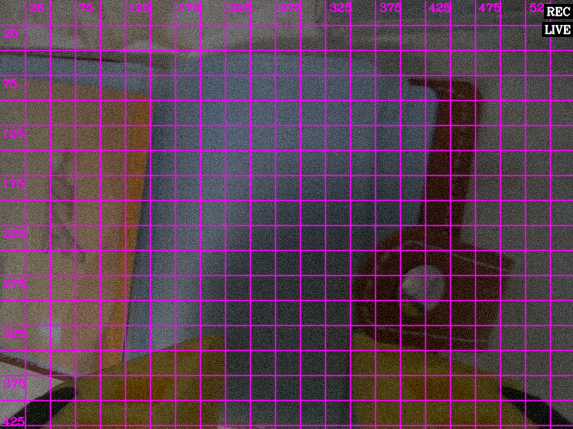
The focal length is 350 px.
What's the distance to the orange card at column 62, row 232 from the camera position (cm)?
10.7
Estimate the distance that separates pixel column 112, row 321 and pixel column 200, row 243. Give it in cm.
4.2
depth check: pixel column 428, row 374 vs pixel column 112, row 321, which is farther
pixel column 112, row 321
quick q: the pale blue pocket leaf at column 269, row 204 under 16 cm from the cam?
yes
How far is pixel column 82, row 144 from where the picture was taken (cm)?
10.3
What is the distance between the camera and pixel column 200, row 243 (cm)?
8.9
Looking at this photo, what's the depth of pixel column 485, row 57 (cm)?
8.7
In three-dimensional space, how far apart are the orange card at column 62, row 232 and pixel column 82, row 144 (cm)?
2.8
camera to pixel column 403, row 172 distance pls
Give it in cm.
8.6
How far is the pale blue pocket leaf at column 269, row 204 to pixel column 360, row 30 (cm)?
5.4
